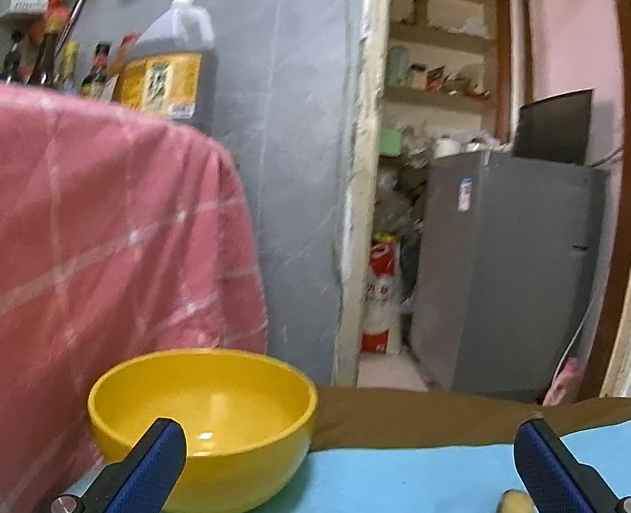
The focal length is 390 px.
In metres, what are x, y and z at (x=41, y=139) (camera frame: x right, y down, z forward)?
(-0.154, -0.071, 0.173)

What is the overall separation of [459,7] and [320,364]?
2.10 m

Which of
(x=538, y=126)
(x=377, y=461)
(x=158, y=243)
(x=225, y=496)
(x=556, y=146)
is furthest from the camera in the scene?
(x=538, y=126)

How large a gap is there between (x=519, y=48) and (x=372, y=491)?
2159mm

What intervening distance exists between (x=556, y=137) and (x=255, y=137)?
1.11 m

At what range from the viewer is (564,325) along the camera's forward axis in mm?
1078

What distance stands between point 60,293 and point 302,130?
0.55 meters

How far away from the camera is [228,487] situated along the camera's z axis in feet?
0.51

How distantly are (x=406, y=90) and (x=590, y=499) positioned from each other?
2.03 meters

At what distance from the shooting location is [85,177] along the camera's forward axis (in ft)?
0.73

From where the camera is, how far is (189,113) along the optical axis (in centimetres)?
47.5

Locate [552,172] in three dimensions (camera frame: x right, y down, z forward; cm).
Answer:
(70.5, -27.8, 100.8)

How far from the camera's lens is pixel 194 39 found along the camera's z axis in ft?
1.58

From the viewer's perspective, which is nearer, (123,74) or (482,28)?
(123,74)

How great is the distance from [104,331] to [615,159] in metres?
1.36

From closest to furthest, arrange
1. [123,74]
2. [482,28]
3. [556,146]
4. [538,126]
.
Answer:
[123,74] → [556,146] → [538,126] → [482,28]

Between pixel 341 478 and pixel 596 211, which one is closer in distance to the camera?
pixel 341 478

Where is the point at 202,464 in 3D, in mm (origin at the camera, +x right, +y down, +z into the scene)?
(-51, 88, 147)

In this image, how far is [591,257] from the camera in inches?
40.93

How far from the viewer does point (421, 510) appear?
187 millimetres

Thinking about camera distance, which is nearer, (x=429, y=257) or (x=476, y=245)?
(x=476, y=245)

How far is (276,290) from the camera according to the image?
720 mm

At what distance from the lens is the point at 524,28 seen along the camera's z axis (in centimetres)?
157.5
